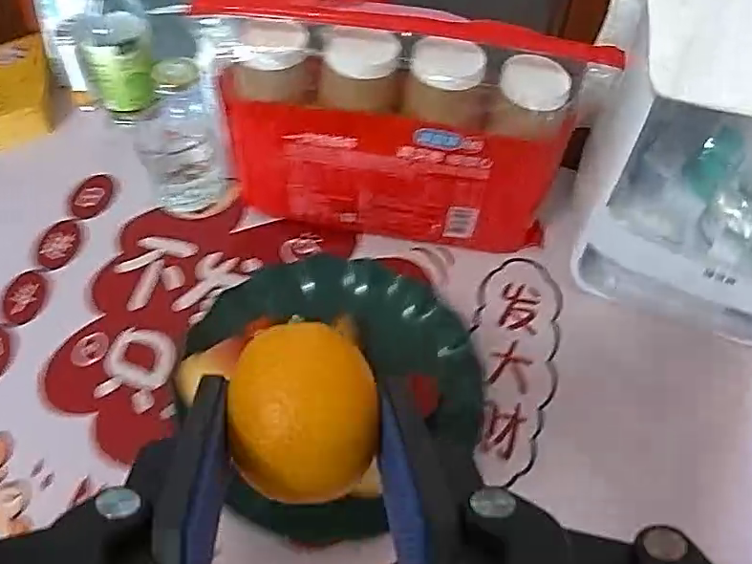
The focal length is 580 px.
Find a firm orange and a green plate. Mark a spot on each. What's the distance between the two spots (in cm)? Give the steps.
Firm orange: at (301, 409), depth ≈ 10.1 cm
Green plate: at (444, 337), depth ≈ 45.7 cm
Offset across the image ≈ 12.5 cm
Depth offset = 45.7 - 10.1 = 35.6 cm
Straight-line distance = √(offset across the image² + depth offset²) = √(12.5² + 35.6²) = 37.7 cm
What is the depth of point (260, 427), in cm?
10.2
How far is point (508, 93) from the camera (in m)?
0.405
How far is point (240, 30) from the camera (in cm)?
42.2
